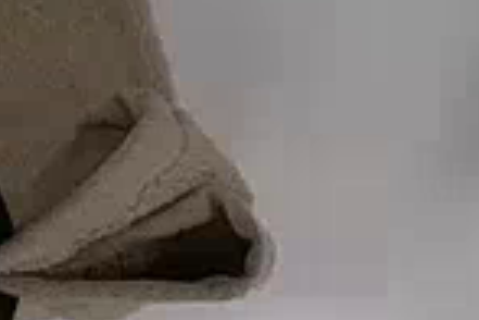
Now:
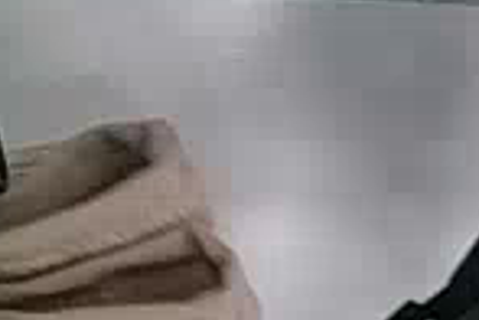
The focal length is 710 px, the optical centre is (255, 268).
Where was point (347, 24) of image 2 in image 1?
out of view
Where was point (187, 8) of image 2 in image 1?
out of view
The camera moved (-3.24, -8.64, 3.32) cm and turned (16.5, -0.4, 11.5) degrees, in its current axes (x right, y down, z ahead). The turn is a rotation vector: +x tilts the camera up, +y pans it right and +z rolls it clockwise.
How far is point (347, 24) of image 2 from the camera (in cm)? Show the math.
Same point in image 1: out of view, so can't triangulate
Depth by eye ≈ 32.0 cm
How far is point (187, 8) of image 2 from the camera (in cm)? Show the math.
Same point in image 1: out of view, so can't triangulate
Depth by eye ≈ 28.4 cm
